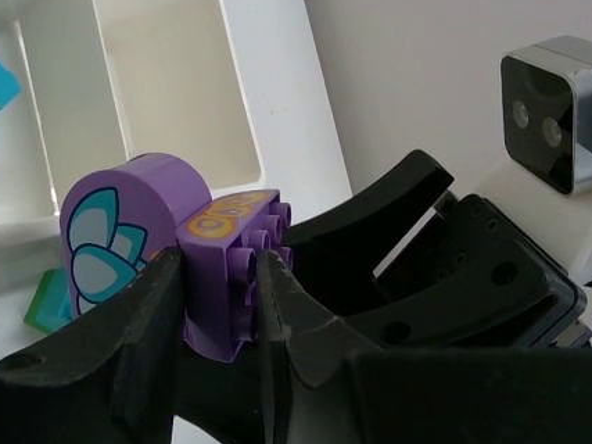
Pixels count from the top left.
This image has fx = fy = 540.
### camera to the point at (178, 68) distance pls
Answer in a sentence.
The depth of the point at (178, 68) is 35.1 cm.

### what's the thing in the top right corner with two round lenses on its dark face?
a camera

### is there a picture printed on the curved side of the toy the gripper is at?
yes, there is

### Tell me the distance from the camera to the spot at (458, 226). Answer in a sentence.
The spot at (458, 226) sits 19.5 cm from the camera.

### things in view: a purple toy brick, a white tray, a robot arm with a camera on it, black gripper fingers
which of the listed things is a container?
tray

